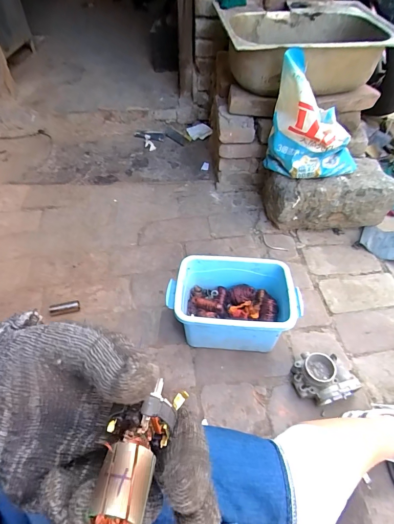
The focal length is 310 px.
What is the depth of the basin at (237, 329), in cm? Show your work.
Endpoints: (164, 301), (303, 302)
Physical size ≈ 33.4 cm
Size in pixels = √((303 - 164)² + (302 - 301)²) = 139 px
Depth = focal length × physical size / size in pixels = 310 × 33.4 / 139 = 74.5 cm
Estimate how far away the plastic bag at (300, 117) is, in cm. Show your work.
Endpoints: (300, 48), (300, 178)
Physical size ≈ 34.6 cm
Size in pixels = 178 - 48 = 130 px
Depth = focal length × physical size / size in pixels = 310 × 34.6 / 130 = 82.5 cm
